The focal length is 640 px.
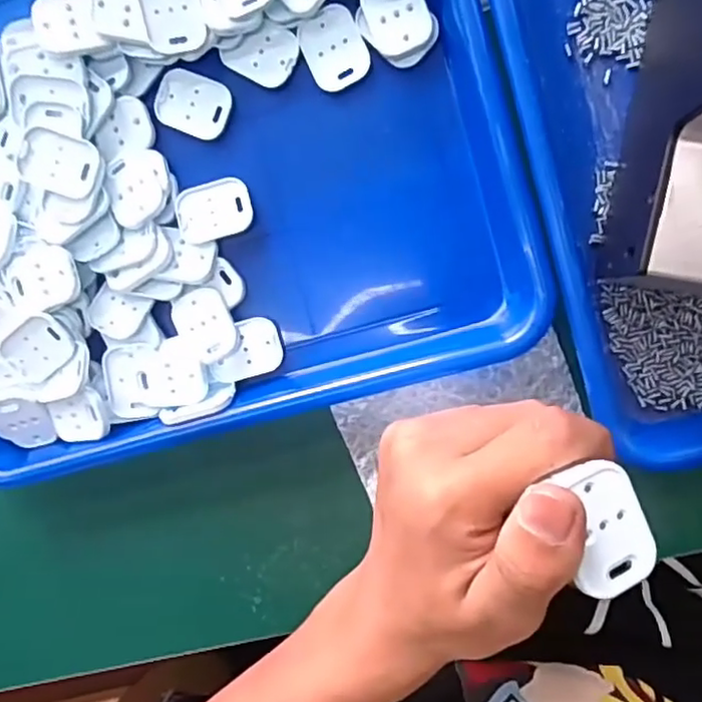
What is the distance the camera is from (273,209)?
0.342 metres

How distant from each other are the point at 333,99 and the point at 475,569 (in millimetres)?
240

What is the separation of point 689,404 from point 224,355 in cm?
24.2

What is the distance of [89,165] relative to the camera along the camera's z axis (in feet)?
1.077

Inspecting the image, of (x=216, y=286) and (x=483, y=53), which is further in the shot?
(x=216, y=286)

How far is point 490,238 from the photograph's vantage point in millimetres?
328

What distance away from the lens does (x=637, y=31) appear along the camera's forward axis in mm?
308

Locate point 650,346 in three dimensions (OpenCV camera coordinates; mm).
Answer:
(151, -2, 324)

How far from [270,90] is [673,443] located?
0.879 feet

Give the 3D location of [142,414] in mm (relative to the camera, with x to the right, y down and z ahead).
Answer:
(-115, 35, 353)

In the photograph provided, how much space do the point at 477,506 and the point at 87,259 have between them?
0.803ft

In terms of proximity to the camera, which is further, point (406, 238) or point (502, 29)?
point (406, 238)

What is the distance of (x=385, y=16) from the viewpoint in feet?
1.039

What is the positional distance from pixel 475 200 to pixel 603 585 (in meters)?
0.199

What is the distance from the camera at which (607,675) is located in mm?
338

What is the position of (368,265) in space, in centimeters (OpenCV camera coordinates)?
(0.9, -4.6, 34.6)

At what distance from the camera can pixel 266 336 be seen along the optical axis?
34.6cm

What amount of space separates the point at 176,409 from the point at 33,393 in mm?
80

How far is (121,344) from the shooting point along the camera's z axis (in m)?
0.345

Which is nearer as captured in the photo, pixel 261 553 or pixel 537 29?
pixel 537 29

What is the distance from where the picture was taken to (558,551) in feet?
0.613
